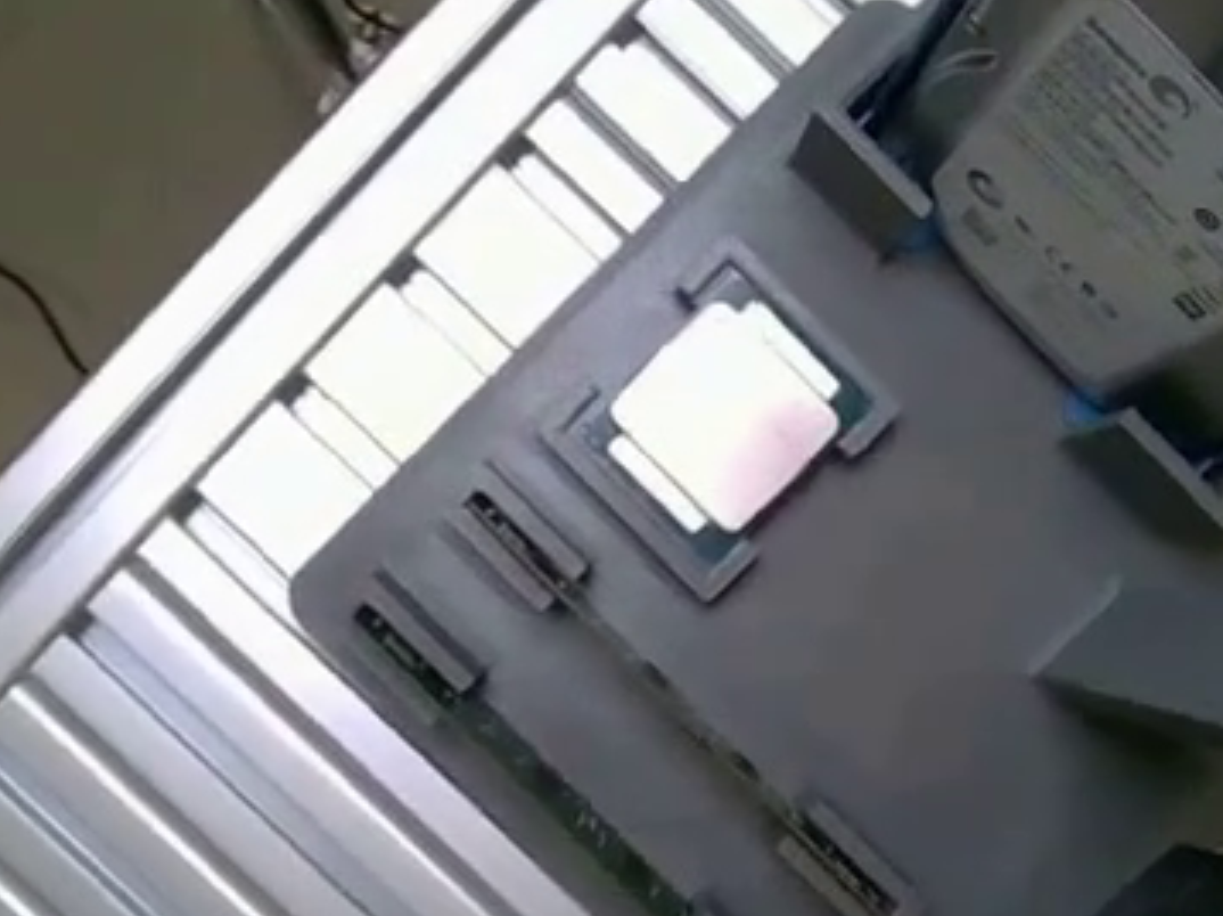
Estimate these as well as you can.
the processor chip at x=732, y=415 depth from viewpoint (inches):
12
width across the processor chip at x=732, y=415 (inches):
2
